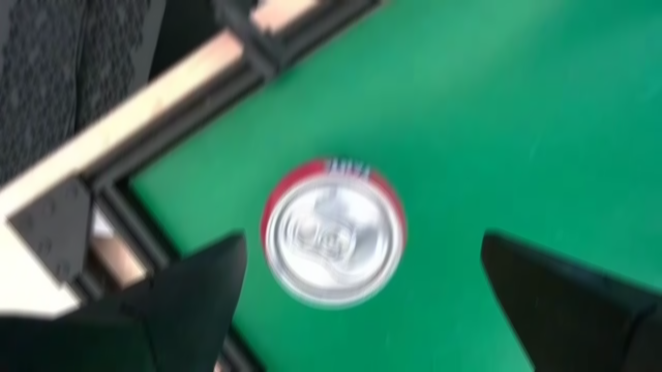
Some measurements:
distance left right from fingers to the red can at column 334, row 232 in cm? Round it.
left: 1 centimeter
